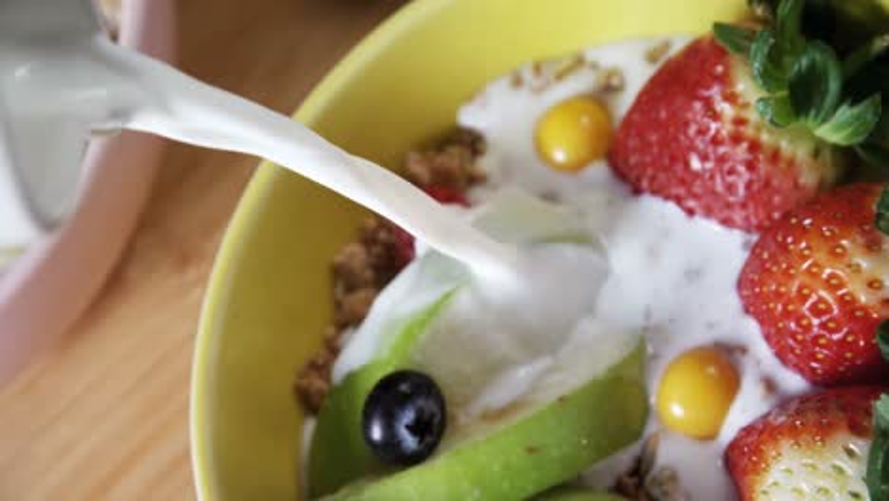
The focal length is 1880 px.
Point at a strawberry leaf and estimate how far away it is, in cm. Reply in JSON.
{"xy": [815, 84], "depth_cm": 29.5}
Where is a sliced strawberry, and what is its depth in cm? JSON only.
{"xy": [717, 143], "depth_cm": 31.5}
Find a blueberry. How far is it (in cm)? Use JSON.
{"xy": [403, 418], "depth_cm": 29.6}
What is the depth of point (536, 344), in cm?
32.1
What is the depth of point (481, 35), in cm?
34.1
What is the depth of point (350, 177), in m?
0.29
